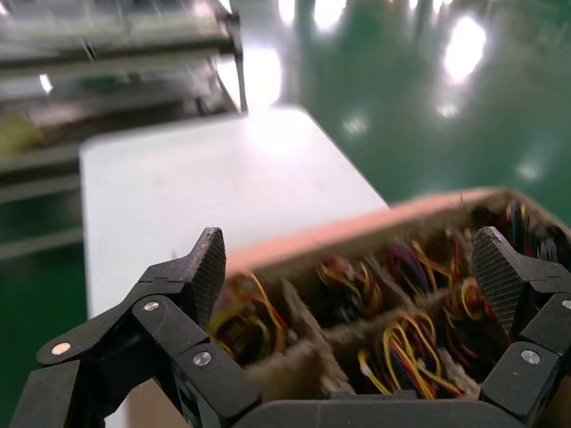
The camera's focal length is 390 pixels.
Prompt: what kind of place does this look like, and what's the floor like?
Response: It looks like a factory or workshop with a shiny green floor.

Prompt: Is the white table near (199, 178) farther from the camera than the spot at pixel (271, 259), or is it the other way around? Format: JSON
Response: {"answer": "white table near (199, 178)"}

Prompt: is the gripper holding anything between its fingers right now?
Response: No, nothing is gripped.

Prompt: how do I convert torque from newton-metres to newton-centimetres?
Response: Multiply the newton-metre value by 100.

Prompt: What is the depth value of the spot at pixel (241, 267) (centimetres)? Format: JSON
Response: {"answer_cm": 35.7}

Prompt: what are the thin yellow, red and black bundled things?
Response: Bundles of wires

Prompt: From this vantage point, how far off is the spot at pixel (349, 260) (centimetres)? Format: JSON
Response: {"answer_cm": 38.2}

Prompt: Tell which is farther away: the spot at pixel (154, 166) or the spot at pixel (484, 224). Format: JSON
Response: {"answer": "spot at pixel (154, 166)"}

